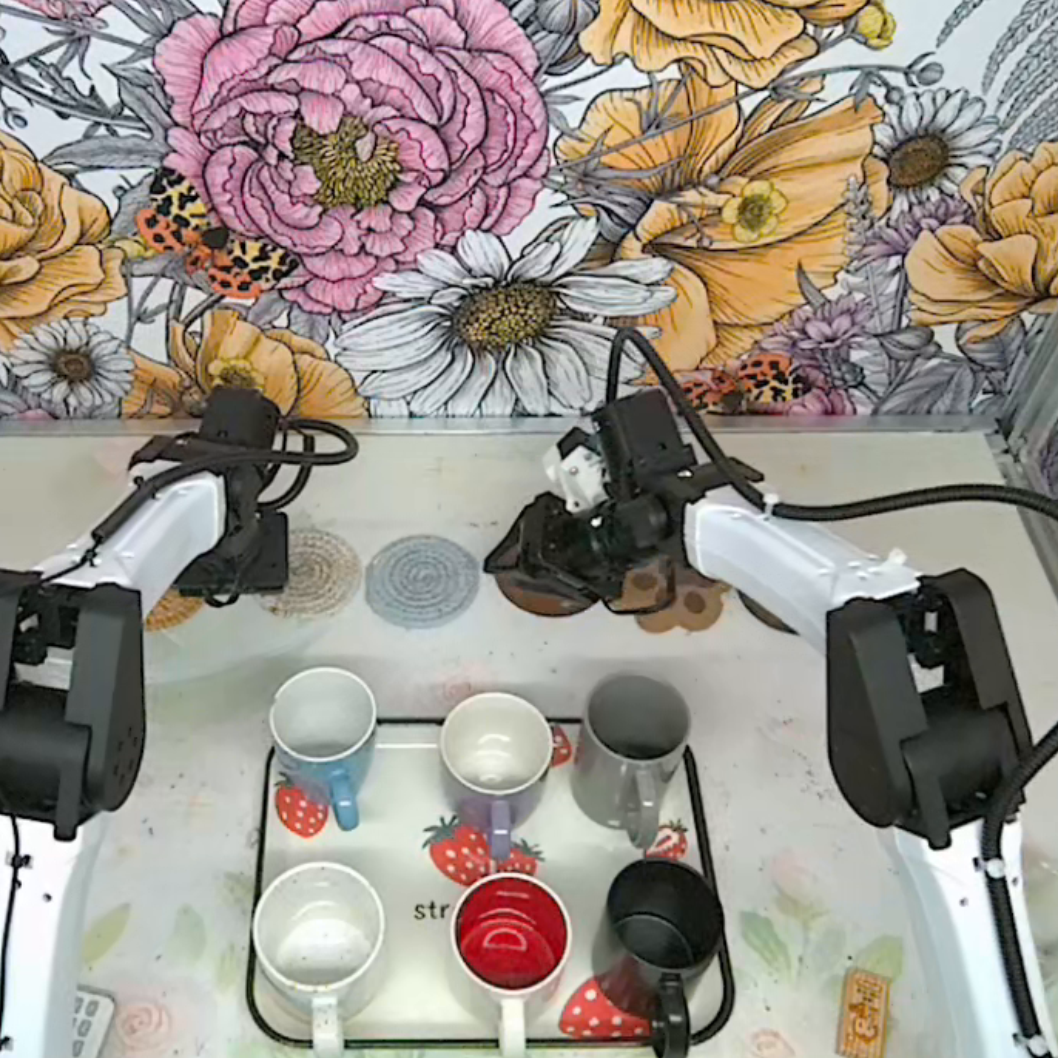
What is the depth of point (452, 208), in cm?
109.2
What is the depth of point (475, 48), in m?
0.978
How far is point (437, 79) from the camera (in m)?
0.999
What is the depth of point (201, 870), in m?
0.933
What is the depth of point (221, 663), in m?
1.069
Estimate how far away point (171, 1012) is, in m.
0.854
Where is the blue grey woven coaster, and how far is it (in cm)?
(414, 580), 110.9 cm
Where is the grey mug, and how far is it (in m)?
(636, 721), 0.908 m
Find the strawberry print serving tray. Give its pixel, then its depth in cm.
(432, 879), 92.5 cm
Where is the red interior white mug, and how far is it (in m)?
(511, 933), 0.871 m
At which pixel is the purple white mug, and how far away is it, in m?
(498, 744), 0.931 m
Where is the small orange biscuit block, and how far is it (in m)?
(862, 1034), 0.831 m
